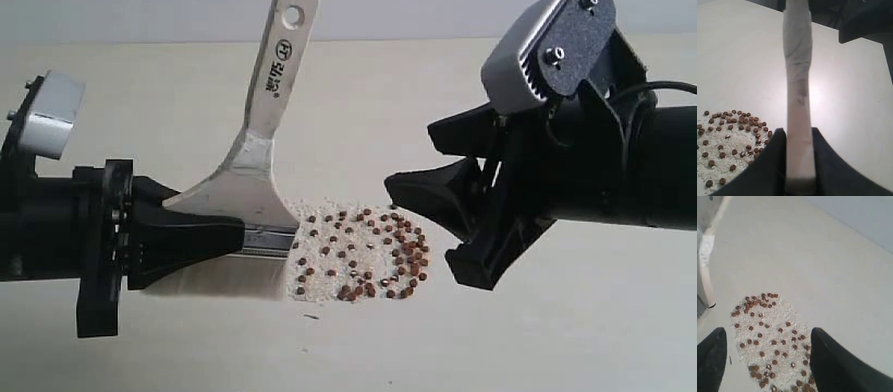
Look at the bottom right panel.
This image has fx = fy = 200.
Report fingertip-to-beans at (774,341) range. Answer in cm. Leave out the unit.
22.3
